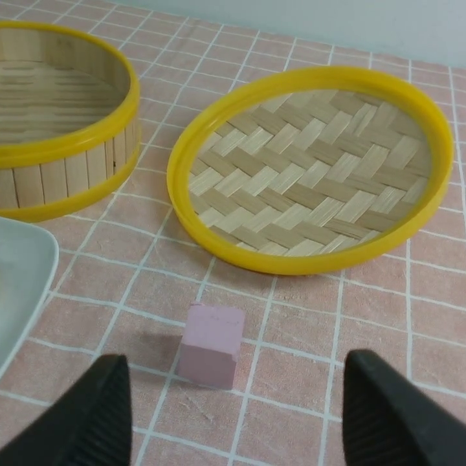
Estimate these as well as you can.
The pink cube located at (x=212, y=337) has a width of 0.03 m.
From the image, the width of the shallow woven lid located at (x=310, y=170) is estimated at 0.19 m.
Out of the pink cube located at (x=212, y=337) and the shallow woven lid located at (x=310, y=170), the one further from the camera is the shallow woven lid.
